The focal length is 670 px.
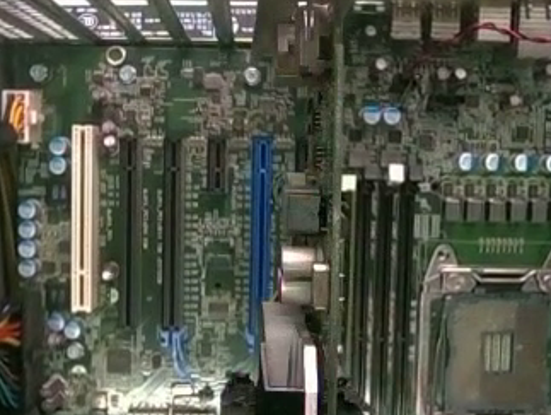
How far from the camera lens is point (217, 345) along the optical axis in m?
0.322

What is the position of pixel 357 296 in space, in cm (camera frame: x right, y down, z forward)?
(3.9, 4.2, 32.0)

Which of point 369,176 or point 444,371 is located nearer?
point 369,176

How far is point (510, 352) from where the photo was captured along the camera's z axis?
327mm

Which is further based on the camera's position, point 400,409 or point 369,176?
point 400,409

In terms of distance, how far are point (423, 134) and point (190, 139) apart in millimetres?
110

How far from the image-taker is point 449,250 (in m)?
0.324

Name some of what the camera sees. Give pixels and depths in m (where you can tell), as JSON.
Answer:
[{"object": "motherboard", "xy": [208, 241], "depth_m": 0.319}, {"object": "gpu", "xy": [290, 342]}]

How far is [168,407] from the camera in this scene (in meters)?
0.322

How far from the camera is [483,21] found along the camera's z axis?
28.7 centimetres

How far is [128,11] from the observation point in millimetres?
244

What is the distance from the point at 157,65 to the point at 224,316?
123mm

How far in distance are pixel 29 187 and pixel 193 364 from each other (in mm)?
114

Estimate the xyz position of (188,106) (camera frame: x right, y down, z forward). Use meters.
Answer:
(-0.041, -0.047, 0.315)

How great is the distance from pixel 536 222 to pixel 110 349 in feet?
0.696

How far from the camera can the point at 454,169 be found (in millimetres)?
321

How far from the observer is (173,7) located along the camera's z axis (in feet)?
0.781
